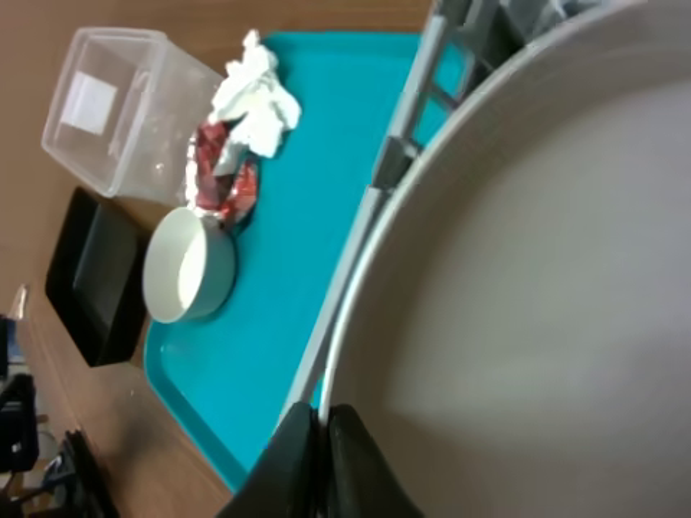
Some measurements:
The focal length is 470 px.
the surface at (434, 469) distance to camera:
122 mm
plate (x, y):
(585, 274)
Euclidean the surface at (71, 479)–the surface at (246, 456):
316 mm
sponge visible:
No
